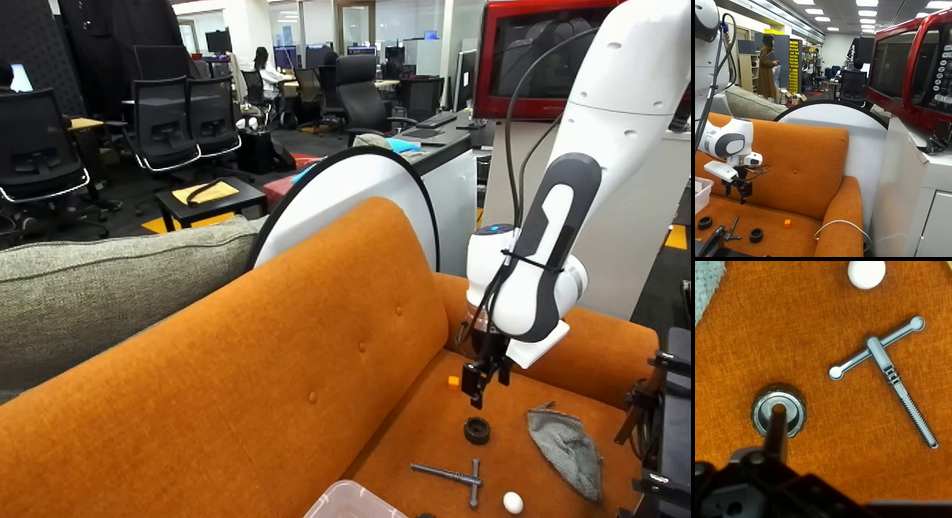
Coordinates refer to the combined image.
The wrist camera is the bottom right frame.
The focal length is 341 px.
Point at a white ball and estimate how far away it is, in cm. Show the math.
Position in the image: (866, 270)
Opposite edges: (847, 269), (885, 269)
Apparent size = 885 − 847 = 38 px
Physical size ≈ 3.7 cm
Distance from the camera = focal length × physical size / apparent size = 341 × 3.7 / 38 = 33.2 cm
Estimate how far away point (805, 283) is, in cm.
35.0
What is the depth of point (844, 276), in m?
0.351
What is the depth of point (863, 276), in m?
0.328
